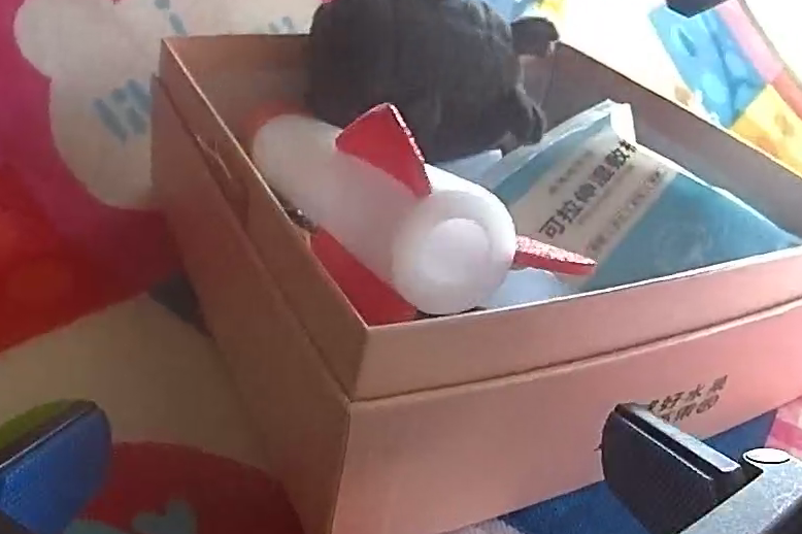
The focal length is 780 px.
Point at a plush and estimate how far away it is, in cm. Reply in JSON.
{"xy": [422, 45], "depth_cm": 26.3}
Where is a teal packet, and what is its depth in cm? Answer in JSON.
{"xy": [588, 190], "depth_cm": 23.5}
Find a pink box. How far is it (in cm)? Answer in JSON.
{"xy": [404, 432], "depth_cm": 15.2}
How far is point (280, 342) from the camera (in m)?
0.177
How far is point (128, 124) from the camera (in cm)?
32.2
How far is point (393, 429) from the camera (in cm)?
15.0
